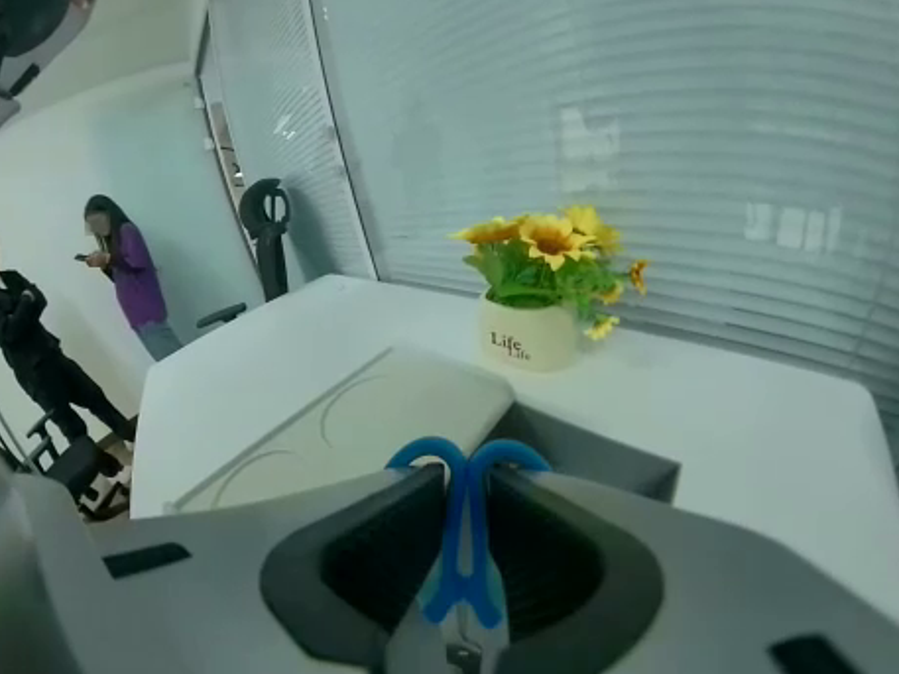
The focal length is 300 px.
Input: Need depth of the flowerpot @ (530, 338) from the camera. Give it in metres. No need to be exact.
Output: approximately 0.31 m
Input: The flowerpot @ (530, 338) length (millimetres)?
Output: approximately 104 mm
